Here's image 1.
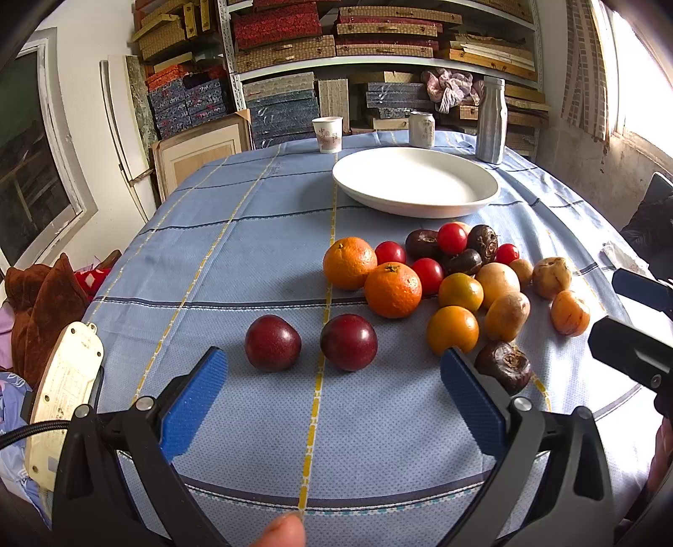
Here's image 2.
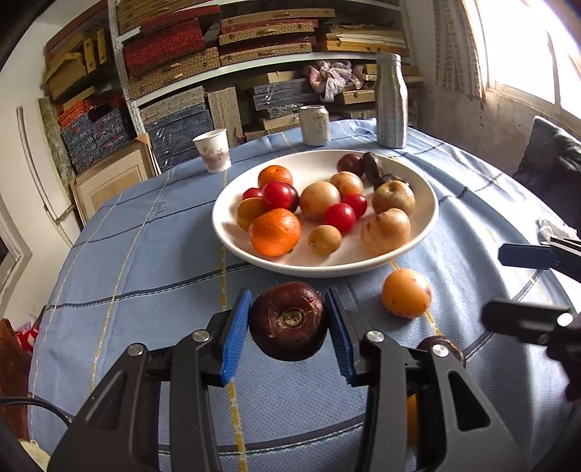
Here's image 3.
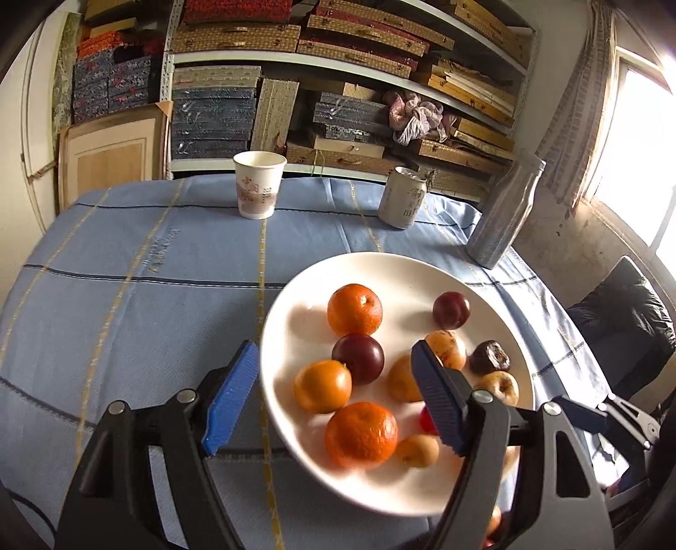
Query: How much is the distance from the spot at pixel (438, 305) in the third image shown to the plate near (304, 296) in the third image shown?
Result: Somewhere around 13.1 cm.
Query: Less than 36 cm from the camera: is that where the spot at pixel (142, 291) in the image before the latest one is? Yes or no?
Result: yes
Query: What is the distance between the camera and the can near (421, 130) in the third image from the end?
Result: Approximately 51.0 cm.
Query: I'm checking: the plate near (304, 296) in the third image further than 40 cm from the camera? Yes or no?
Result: no
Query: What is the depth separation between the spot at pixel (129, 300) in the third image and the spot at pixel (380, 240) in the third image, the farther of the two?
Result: 17.2 cm more distance.
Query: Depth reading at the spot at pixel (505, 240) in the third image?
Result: 35.6 cm, roughly.
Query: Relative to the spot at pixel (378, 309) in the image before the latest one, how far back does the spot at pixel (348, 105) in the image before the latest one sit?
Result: 97.6 cm behind.
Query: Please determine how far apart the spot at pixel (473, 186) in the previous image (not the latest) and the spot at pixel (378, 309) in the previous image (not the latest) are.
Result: It comes to 28.8 cm.
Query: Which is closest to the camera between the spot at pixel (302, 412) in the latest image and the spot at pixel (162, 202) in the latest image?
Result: The spot at pixel (302, 412) in the latest image, it seems.
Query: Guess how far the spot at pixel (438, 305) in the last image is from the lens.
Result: Somewhere near 24.4 cm.
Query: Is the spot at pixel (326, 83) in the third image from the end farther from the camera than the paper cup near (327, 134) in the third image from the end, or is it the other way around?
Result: That's the spot at pixel (326, 83) in the third image from the end.
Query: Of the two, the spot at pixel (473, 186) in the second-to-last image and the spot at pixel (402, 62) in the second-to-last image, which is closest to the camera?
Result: Looks like the spot at pixel (473, 186) in the second-to-last image.
